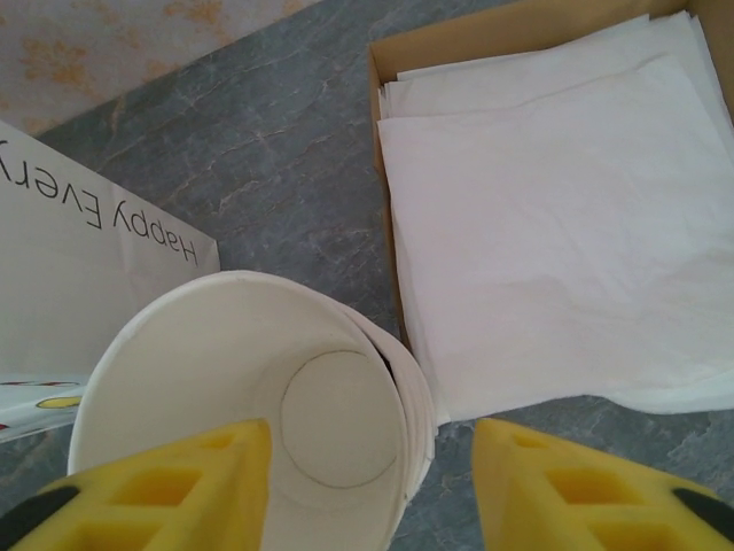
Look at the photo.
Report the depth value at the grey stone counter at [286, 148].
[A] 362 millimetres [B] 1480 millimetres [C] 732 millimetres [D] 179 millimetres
A
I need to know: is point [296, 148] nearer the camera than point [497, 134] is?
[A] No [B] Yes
A
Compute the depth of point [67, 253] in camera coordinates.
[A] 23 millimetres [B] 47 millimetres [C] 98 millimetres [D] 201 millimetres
D
